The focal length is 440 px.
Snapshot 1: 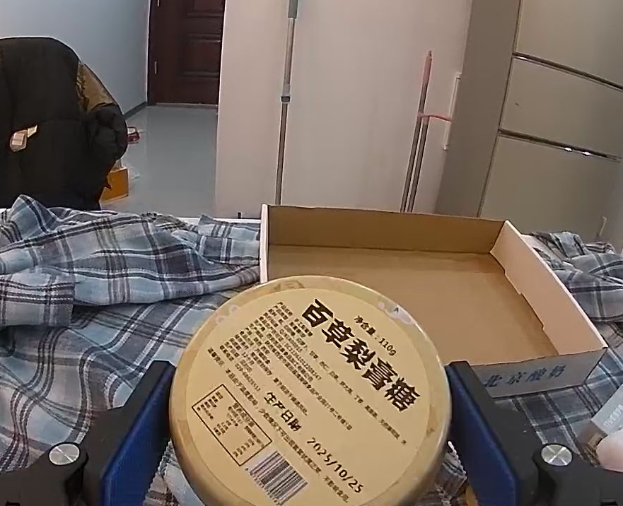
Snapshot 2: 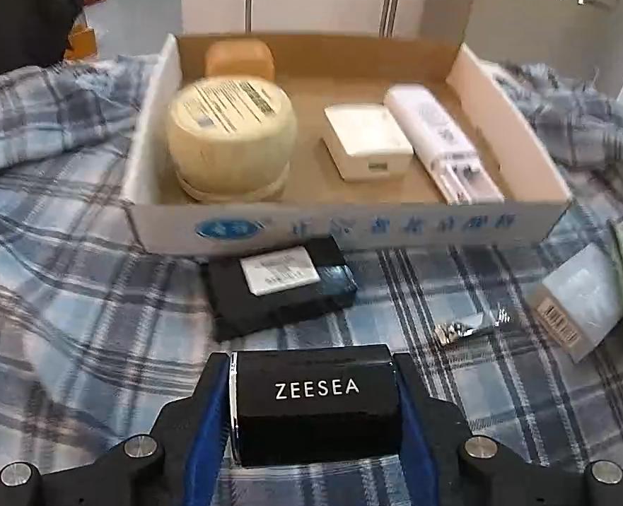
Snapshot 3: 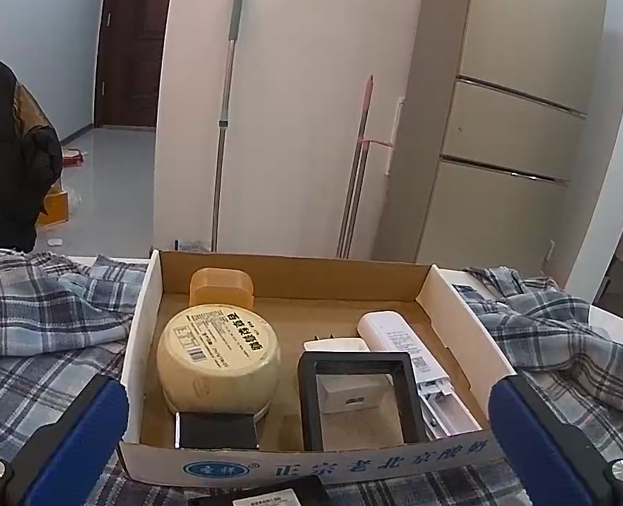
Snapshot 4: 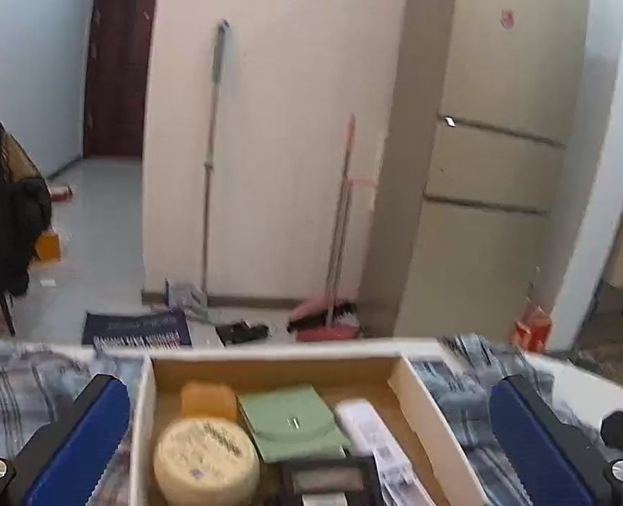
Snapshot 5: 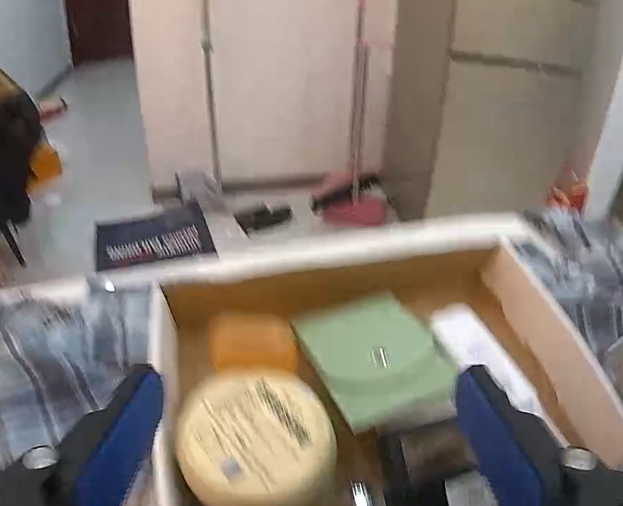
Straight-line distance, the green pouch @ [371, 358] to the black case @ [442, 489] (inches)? 3.6
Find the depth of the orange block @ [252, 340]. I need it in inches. 7.9
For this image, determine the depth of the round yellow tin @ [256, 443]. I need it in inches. 6.7
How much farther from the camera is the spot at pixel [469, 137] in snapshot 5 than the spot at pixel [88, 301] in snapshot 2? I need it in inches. 40.7
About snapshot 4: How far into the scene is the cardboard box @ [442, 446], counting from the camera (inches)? 12.7
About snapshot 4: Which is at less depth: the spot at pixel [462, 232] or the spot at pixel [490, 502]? spot at pixel [490, 502]
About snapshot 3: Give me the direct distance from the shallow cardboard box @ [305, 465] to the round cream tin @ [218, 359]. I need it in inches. 2.8
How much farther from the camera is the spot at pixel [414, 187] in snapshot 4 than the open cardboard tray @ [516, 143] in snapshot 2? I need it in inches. 43.8
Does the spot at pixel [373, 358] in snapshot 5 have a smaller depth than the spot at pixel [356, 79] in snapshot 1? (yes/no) yes
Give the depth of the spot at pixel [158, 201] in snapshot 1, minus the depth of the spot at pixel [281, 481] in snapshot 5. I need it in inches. 78.6
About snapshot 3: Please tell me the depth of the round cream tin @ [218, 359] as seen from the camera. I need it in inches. 8.7
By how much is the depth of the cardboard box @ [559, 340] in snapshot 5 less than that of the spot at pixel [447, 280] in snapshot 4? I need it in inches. 46.6
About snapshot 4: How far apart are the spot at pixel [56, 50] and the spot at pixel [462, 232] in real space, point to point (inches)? 134.7
